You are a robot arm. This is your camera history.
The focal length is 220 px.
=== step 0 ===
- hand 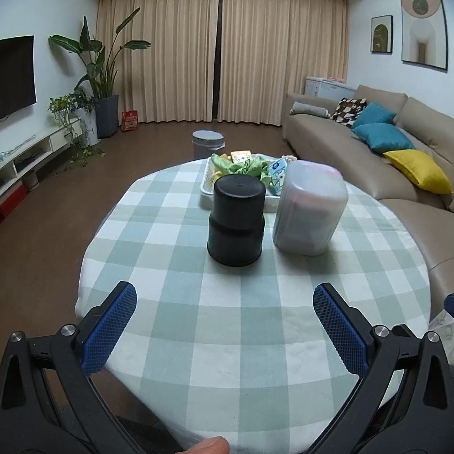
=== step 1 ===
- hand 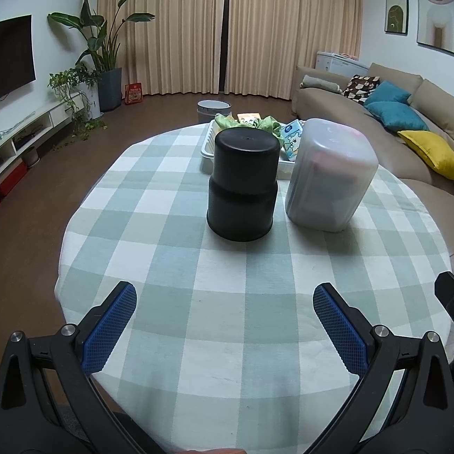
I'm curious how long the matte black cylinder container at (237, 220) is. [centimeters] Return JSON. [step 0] {"answer_cm": 13.3}
